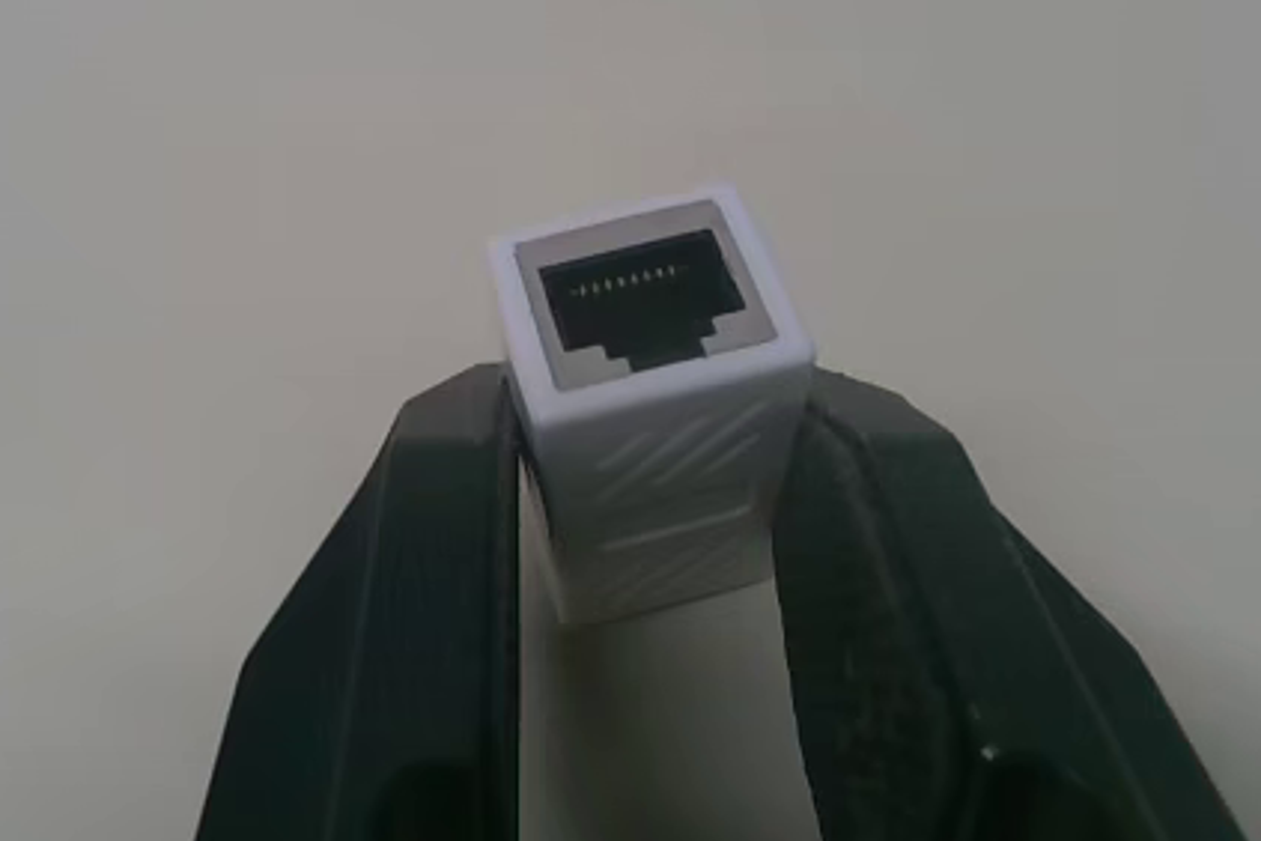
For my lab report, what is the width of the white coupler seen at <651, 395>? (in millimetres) 21
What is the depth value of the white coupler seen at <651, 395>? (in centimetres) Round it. 8
